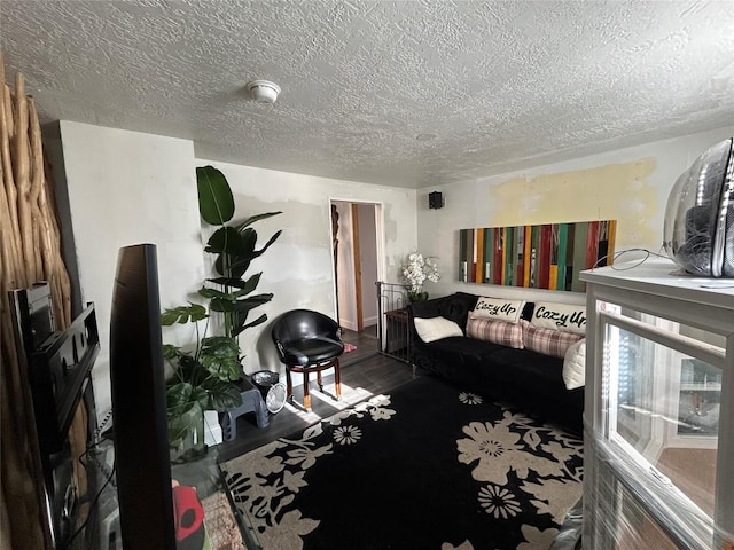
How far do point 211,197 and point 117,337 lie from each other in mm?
1873

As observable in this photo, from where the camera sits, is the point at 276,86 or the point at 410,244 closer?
the point at 276,86

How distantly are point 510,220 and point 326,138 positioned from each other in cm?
230

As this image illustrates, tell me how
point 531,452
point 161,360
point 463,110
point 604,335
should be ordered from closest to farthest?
point 161,360 → point 604,335 → point 463,110 → point 531,452

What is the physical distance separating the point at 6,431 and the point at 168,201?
155cm

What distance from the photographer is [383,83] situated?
4.55 ft

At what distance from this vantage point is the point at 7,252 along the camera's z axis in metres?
1.01

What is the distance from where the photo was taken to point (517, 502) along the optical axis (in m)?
1.64

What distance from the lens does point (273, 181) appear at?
9.89 feet

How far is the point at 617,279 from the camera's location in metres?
0.78

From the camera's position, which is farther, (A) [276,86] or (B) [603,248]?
(B) [603,248]

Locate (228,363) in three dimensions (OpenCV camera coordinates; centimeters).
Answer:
(-91, 59, 195)

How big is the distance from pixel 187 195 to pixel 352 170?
157cm

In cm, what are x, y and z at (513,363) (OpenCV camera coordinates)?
(124, 76, 251)

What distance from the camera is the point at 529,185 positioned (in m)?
3.15

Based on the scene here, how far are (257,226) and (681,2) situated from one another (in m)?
2.92

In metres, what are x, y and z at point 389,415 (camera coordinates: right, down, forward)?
(0.19, 1.20, 2.51)

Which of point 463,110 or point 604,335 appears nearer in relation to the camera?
point 604,335

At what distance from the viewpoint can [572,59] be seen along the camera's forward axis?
4.09 ft

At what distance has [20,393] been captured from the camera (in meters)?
0.91

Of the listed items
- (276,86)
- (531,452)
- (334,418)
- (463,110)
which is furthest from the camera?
(334,418)

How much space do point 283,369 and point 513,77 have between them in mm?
3064

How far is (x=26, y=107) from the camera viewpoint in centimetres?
124
